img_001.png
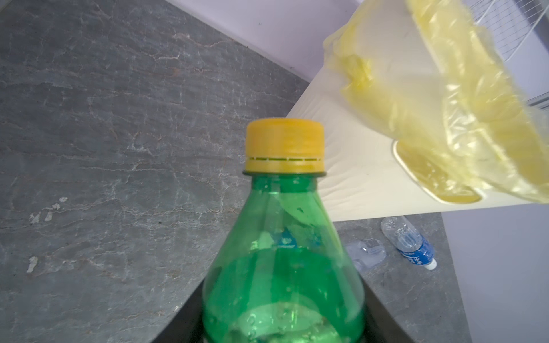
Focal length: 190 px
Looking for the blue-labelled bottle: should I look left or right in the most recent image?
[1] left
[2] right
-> 2
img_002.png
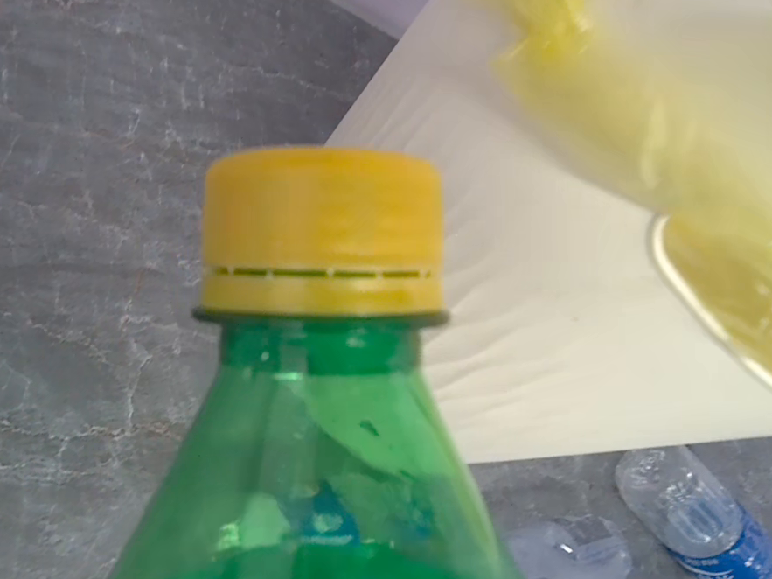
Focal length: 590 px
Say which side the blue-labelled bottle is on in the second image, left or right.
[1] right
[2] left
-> 1
